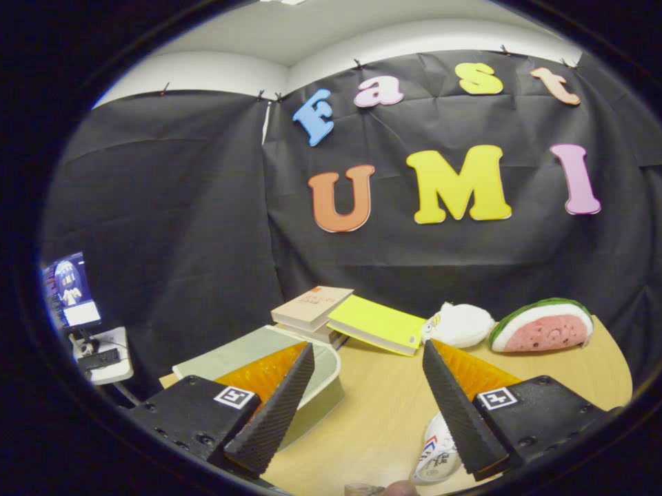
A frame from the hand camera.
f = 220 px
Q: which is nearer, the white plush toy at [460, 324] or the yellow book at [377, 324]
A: I'd say the white plush toy.
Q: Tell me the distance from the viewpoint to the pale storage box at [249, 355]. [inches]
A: Roughly 18.8 inches.
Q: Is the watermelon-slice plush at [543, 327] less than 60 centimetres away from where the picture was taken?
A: Yes
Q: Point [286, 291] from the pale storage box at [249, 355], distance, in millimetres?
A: Around 752 millimetres.
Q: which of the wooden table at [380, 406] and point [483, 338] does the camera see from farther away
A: The farther one is point [483, 338].
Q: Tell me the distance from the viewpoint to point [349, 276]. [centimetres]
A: It's roughly 97.0 centimetres from the lens.
